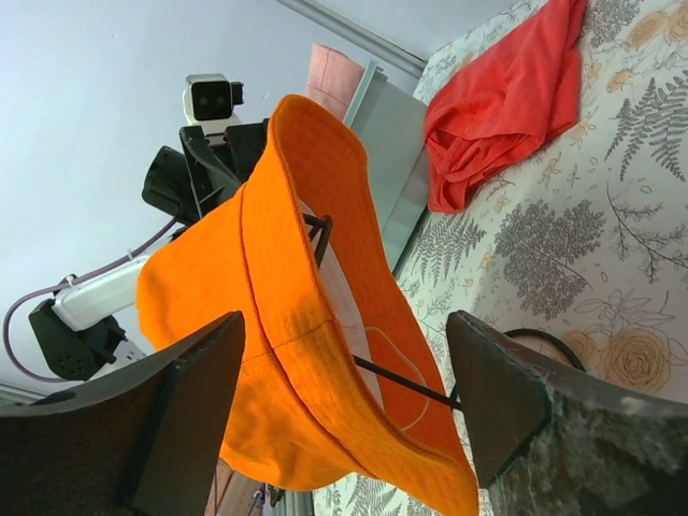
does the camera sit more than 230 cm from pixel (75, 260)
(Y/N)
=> N
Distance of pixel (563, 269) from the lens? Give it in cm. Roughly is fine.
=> 30 cm
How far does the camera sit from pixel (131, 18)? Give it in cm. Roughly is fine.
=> 82 cm
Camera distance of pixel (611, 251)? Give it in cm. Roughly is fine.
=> 27 cm
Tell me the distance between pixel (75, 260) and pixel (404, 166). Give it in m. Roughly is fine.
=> 0.80 m
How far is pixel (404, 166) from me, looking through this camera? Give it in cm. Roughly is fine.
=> 52 cm
